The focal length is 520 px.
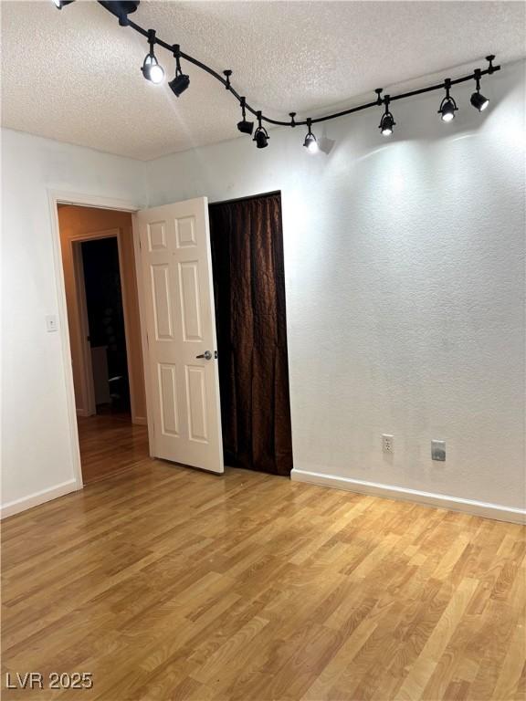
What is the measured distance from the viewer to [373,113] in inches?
130

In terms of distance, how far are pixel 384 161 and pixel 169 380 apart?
2.37 meters

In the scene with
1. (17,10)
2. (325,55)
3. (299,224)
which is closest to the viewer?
(17,10)

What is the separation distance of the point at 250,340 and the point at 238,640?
2319mm

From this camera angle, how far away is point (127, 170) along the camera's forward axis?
4.32m

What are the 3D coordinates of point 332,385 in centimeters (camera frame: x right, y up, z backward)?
(49, -25, -367)

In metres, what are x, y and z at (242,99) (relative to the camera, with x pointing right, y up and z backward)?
(-0.12, 1.46, -3.01)

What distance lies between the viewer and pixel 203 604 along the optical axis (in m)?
2.40

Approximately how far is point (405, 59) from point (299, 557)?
8.78ft

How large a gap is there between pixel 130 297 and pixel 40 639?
3980 millimetres

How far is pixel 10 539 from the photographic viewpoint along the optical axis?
124 inches

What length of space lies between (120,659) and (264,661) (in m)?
0.57

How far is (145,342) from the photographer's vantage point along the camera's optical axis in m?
4.55

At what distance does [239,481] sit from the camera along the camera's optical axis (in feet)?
13.0

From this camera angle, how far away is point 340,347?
3.60 metres

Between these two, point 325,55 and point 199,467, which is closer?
point 325,55

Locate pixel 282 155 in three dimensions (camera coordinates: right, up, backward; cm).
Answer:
(14, 139, -371)

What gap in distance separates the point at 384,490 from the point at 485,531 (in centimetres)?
71

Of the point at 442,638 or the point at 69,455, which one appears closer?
the point at 442,638

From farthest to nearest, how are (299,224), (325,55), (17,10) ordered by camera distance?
(299,224)
(325,55)
(17,10)

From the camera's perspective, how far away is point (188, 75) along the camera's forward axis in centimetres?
275

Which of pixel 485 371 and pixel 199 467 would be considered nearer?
pixel 485 371

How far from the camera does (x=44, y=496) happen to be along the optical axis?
3701mm
